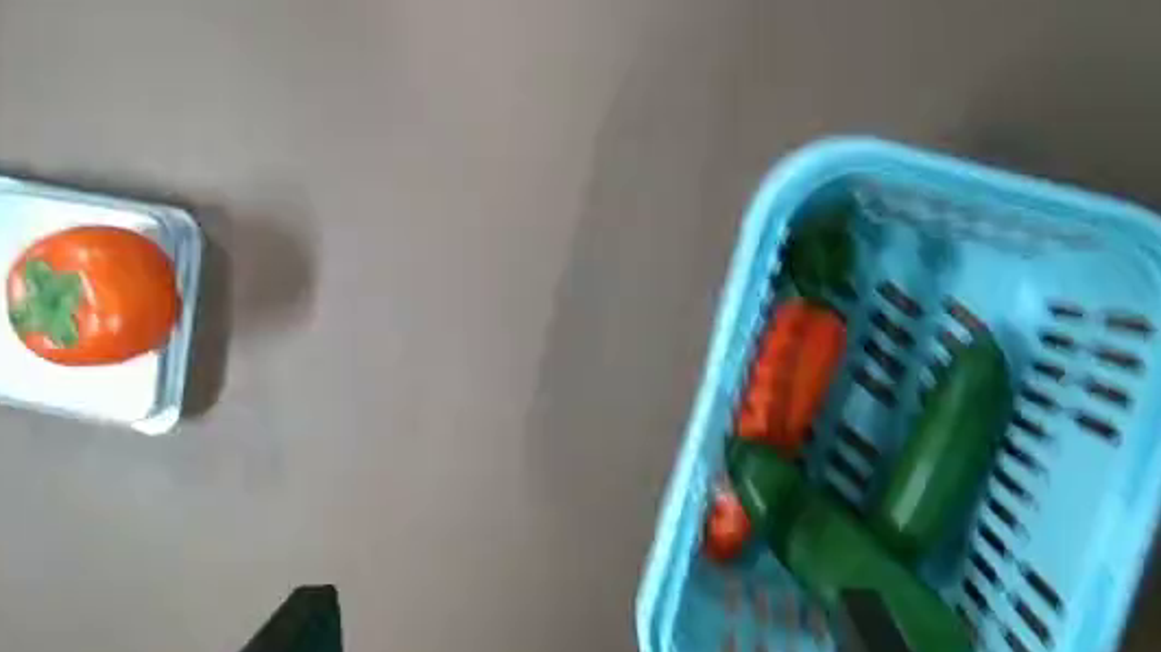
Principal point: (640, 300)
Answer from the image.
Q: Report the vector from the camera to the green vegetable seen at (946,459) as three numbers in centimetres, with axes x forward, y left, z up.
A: (47.2, -17.1, -8.9)
